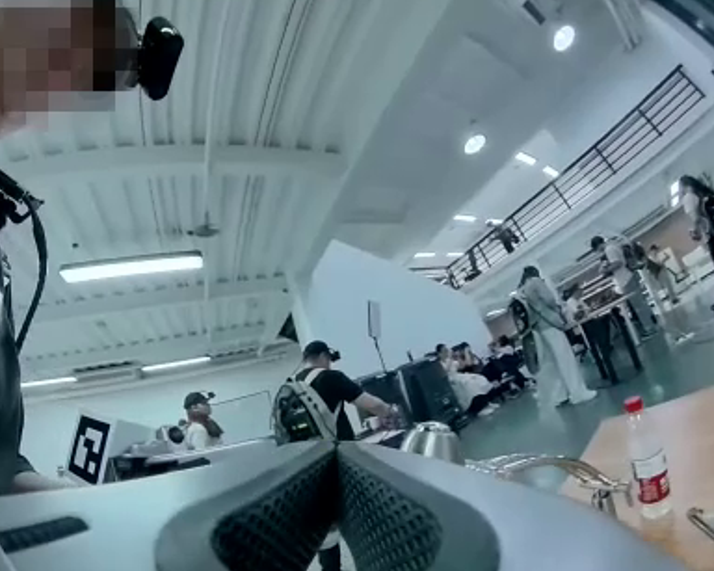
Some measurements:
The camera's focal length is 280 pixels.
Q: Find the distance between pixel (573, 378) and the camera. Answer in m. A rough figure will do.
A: 2.24
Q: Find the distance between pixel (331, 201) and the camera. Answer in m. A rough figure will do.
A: 2.37
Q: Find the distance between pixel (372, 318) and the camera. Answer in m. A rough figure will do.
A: 3.20
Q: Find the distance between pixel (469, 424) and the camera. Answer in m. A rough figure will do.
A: 3.14
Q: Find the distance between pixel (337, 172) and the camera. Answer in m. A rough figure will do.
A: 2.18
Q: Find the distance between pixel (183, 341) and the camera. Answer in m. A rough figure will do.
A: 4.02
